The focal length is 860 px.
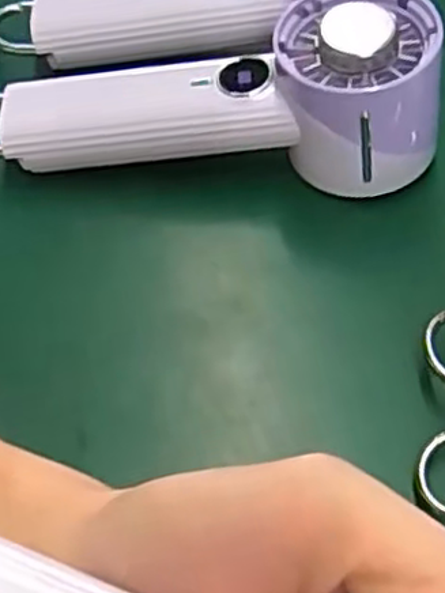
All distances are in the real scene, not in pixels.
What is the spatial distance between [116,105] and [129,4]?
0.230 feet

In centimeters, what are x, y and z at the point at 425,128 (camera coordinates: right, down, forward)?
(8.0, -6.6, 33.6)

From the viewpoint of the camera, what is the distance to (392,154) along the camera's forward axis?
13.35 inches

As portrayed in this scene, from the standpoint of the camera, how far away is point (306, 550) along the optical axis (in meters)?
0.160

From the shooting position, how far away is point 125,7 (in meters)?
0.389

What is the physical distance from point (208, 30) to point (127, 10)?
4.1cm

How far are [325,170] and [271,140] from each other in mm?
25

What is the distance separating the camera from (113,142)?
13.71 inches

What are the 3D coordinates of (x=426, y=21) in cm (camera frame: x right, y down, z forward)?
(7.8, -10.5, 32.5)

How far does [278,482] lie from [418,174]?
0.215 metres

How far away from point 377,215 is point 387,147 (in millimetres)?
35

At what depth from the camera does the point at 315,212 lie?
36.0 centimetres

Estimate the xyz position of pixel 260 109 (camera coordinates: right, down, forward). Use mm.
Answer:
(15, -73, 336)

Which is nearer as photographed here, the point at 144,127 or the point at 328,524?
the point at 328,524

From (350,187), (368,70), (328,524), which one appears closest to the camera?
(328,524)

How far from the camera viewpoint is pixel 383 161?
1.111ft

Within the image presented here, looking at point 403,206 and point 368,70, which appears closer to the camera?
point 368,70

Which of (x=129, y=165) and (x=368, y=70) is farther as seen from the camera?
(x=129, y=165)

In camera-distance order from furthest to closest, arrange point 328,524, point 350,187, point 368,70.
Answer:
point 350,187 > point 368,70 > point 328,524

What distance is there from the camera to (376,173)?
34.2 cm

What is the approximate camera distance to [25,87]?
36.6 centimetres

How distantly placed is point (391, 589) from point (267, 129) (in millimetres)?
221

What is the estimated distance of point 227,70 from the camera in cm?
34.7
